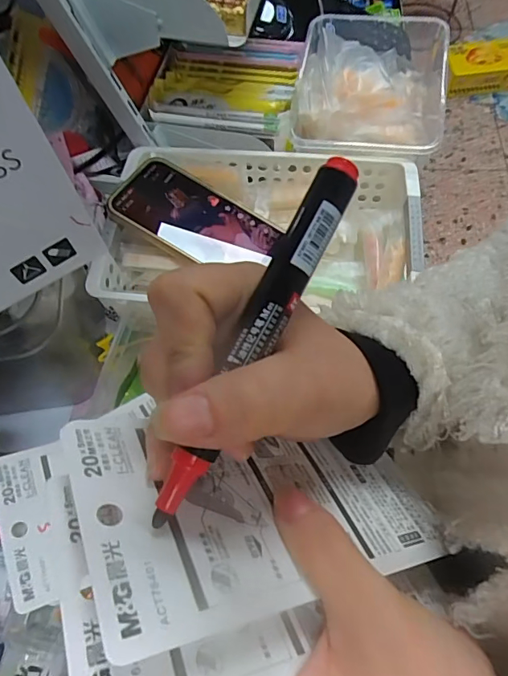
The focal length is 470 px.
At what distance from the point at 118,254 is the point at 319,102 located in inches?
9.22

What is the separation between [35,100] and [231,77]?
202 mm

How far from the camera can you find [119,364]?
0.415 metres

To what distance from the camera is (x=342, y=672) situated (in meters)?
0.146

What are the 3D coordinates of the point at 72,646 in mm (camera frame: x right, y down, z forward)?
(-50, 85, 130)

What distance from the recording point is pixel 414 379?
0.671 ft

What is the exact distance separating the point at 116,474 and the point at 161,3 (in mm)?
333

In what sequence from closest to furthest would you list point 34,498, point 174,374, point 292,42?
point 174,374 < point 34,498 < point 292,42

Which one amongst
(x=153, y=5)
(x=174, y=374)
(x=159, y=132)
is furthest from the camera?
(x=159, y=132)

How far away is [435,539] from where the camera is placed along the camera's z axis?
0.207m

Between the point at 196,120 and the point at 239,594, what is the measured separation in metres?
0.405

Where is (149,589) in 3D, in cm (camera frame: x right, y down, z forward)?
(-3.0, 7.3, 13.6)

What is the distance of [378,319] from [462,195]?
1.676 m

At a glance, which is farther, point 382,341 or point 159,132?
point 159,132

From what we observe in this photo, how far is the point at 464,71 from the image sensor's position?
181.0cm

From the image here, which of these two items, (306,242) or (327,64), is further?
(327,64)

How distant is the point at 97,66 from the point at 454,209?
5.022ft

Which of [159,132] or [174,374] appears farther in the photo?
[159,132]

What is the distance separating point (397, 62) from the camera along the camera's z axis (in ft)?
1.615

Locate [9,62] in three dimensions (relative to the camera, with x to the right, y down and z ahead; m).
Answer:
(-0.240, -0.271, 0.461)

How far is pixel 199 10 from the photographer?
0.339m

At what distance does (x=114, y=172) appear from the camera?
0.497 metres

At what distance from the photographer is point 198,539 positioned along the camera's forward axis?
0.156 m
